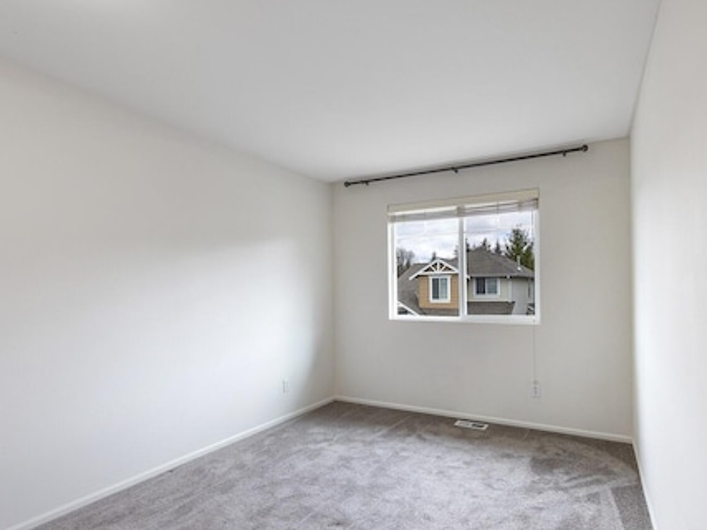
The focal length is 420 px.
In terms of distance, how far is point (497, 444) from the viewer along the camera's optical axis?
10.4ft

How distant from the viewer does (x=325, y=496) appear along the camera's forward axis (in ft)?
8.17

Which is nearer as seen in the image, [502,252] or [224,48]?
[224,48]

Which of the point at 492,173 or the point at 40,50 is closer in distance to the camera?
the point at 40,50

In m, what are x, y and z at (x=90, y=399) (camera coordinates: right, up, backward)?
(-1.55, -0.81, -2.57)

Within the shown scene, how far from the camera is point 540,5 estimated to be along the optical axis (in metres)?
1.78

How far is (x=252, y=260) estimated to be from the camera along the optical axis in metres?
3.74

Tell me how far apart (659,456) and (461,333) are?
214cm

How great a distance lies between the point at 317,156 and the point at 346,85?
1.32 m

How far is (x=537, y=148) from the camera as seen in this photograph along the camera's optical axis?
11.5 ft

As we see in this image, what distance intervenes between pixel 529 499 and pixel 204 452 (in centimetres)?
232

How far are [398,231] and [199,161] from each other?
1986 millimetres

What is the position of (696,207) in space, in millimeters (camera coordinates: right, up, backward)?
(1018, 167, -1193)

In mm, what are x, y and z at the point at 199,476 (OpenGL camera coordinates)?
(-1021, -1424, -2822)

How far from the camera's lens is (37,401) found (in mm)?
2343

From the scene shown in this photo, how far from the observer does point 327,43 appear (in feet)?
6.84

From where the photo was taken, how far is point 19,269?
7.65 ft

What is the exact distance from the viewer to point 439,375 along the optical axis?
157 inches

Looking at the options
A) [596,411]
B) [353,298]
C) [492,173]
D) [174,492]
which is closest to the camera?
[174,492]

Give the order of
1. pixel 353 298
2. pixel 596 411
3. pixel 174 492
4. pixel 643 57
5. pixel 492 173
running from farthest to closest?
pixel 353 298
pixel 492 173
pixel 596 411
pixel 174 492
pixel 643 57

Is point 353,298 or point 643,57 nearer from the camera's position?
point 643,57

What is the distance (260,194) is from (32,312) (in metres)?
1.95

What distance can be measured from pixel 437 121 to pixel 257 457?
2.75 meters
